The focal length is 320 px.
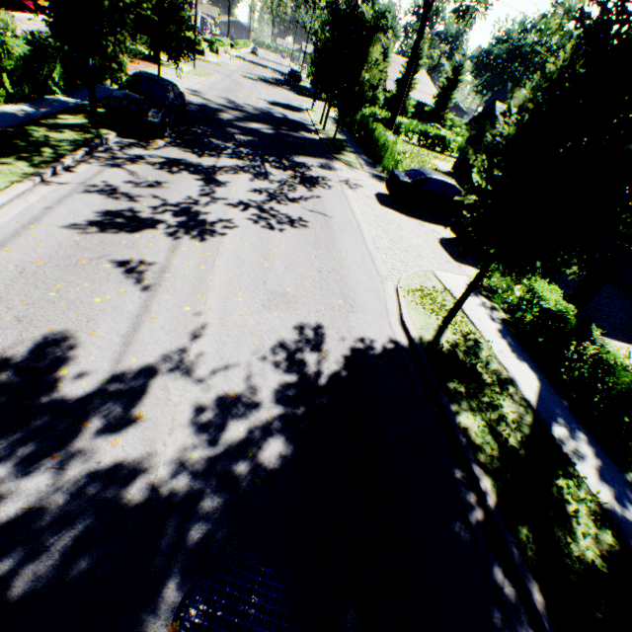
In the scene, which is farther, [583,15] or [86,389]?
[583,15]

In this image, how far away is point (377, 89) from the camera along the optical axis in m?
45.1

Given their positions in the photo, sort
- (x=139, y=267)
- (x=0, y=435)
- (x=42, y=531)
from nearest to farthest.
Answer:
(x=42, y=531) → (x=0, y=435) → (x=139, y=267)

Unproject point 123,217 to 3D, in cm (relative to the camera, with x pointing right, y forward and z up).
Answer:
(-456, 750, 233)

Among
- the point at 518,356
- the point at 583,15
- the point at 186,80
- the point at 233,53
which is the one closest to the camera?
the point at 583,15

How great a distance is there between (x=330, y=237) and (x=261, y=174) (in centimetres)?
498

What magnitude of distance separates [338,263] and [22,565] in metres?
7.70

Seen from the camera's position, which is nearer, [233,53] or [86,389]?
[86,389]

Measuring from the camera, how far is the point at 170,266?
6.61 m

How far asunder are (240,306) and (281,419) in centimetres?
255

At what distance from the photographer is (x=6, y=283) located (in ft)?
16.6

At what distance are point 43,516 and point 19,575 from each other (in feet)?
1.48

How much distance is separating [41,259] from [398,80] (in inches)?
2120

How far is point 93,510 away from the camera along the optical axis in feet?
10.6

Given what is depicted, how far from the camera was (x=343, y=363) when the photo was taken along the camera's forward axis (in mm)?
5875

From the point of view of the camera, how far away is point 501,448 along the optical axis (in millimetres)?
5254

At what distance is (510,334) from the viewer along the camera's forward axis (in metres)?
8.29

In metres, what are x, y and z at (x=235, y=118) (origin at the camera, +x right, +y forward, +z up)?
(-4.82, 18.91, 11.79)

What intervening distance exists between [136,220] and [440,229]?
11685mm

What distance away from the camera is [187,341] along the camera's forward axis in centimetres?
523

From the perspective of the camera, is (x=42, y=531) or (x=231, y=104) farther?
(x=231, y=104)

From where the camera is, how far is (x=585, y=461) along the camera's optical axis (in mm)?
5582

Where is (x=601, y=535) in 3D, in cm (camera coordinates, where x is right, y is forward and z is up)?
(412, 456, -317)
